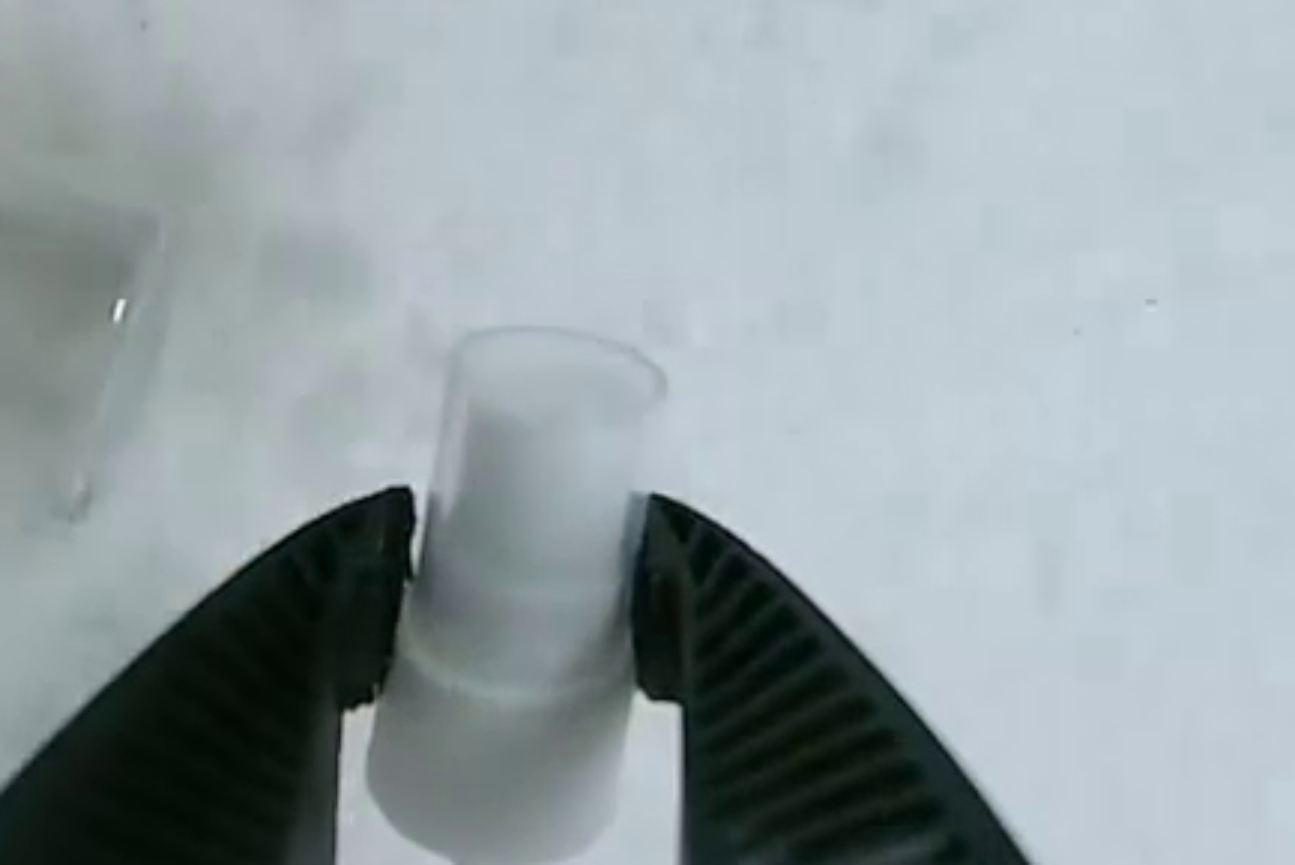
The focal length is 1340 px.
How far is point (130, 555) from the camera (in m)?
0.19
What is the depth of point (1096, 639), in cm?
21.5
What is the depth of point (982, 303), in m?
0.21
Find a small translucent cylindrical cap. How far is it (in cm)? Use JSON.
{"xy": [509, 686], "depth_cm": 13.3}
